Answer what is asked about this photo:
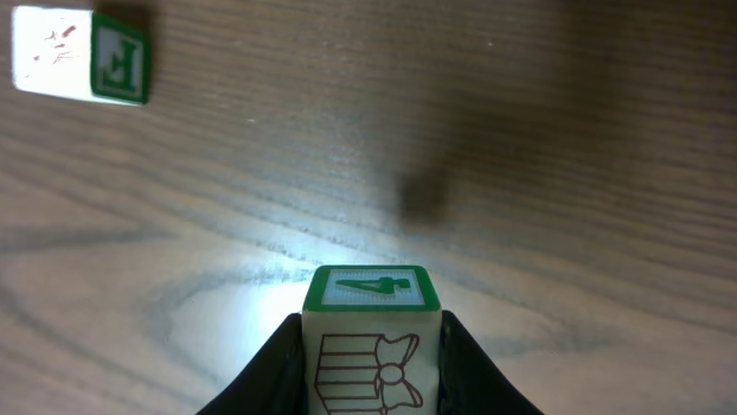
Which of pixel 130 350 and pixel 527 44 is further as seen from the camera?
pixel 130 350

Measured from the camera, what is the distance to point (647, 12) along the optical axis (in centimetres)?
13.7

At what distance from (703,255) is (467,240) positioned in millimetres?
87

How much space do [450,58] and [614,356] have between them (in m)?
0.135

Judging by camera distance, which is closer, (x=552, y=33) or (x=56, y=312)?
(x=552, y=33)

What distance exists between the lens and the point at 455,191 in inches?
6.05

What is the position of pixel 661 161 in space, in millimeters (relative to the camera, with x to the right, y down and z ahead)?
(109, -17, 143)

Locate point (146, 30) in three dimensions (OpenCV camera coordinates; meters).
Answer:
(-0.095, -0.076, 0.162)

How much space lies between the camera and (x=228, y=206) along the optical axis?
0.547ft

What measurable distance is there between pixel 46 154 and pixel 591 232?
24.0 centimetres

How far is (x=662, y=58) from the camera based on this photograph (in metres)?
0.138

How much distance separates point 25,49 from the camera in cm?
13.7

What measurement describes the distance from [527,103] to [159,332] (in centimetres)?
19.0

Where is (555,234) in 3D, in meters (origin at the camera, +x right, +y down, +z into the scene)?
(0.073, 0.010, 0.151)

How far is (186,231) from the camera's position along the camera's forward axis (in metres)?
0.171

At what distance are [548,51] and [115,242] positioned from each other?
202mm

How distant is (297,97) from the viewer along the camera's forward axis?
0.157 m

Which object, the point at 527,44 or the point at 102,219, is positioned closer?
the point at 527,44

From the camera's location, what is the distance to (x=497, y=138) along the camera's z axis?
5.87 inches

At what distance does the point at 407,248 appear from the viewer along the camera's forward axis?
0.522 ft

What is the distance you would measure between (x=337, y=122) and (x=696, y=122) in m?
0.133
